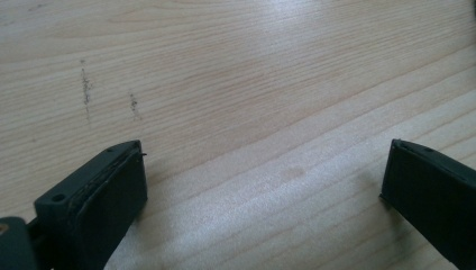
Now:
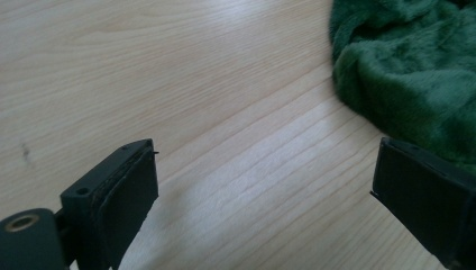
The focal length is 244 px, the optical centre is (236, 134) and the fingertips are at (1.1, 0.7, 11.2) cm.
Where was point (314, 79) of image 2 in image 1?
[460, 62]
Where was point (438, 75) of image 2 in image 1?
out of view
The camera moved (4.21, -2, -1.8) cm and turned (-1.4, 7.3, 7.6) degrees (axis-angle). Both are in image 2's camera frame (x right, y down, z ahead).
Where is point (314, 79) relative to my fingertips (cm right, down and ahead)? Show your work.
Same point in image 1: (460, 62)
Lens distortion: small
Without the rotation = (460, 62) rotated by (1.4, -7.3, -7.6) degrees = (400, 38)
Parallax in x = 400 - 314 = 86 px
Pixels from centre = 400 - 236 = 164 px
Depth = (focal length * move right - pixels from centre * move ahead) / parallax = (244 * 4.21 - 164 * (-1.8)) / 86 = (1027.24 - (-295.2)) / 86 = 1322.44 / 86 = 15.4 cm
Right of the camera = (x - centre x) * depth / focal length = (314 - 236) * 15.4 / 244 = 4.9 cm
Down from the camera = (y - centre y) * depth / focal length = (79 - 134) * 15.4 / 244 = -3.5 cm
Offset = (right, down, depth) - fingertips = (4.9, -3.5, 15.4) - (1.1, 0.7, 11.2) = (3.8, -4.2, 4.2) cm
Between the fingers? no
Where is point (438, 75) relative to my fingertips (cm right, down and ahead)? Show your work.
Same point in image 1: out of view, so can't triangulate
Depth by eye ~ 12.2 cm
Right of the camera = (x - centre x) * depth / focal length = (438 - 236) * 12.2 / 244 = 10.1 cm
Down from the camera = (y - centre y) * depth / focal length = (75 - 134) * 12.2 / 244 = -2.9 cm
Offset = (right, down, depth) - fingertips = (10.1, -2.9, 12.2) - (1.1, 0.7, 11.2) = (9.0, -3.6, 1.0) cm
Between the fingers? no
